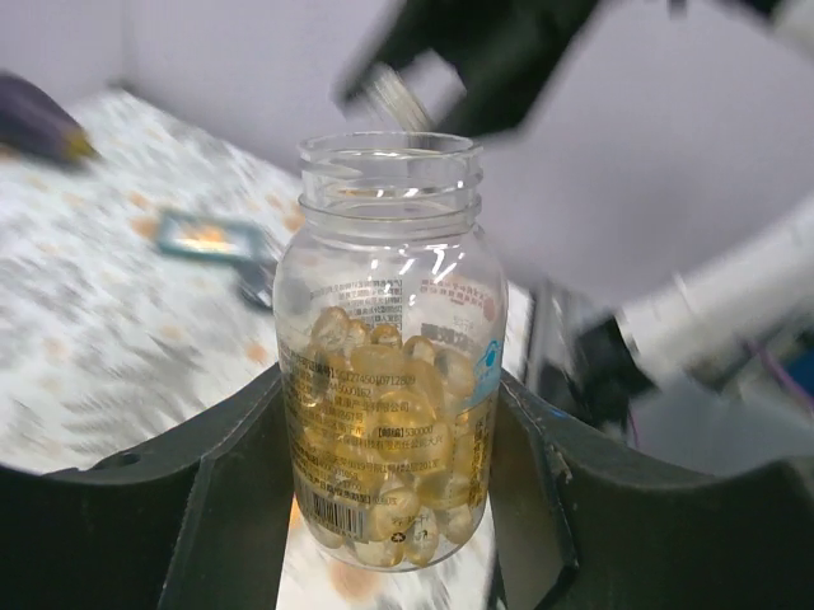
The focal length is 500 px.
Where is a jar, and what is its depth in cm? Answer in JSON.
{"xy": [391, 298], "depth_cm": 9.5}
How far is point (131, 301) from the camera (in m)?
0.491
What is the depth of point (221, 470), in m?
0.077
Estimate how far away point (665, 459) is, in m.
0.605
